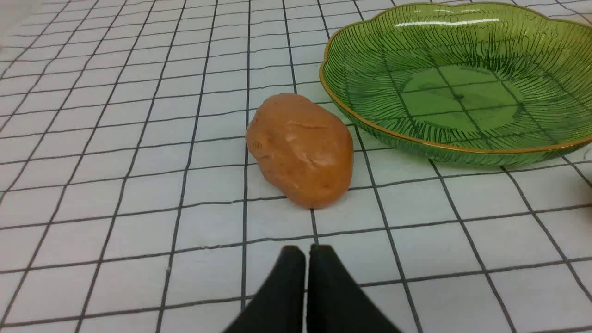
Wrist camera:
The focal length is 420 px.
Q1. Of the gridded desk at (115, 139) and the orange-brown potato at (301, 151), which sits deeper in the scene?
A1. The gridded desk.

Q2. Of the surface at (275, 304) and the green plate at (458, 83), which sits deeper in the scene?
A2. The green plate at (458, 83).

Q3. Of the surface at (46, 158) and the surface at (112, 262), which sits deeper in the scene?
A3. The surface at (46, 158).

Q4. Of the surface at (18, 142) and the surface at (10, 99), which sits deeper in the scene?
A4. The surface at (10, 99).

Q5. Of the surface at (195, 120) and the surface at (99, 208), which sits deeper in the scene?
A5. The surface at (195, 120).

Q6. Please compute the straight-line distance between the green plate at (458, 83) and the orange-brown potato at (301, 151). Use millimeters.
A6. Approximately 211 millimetres.

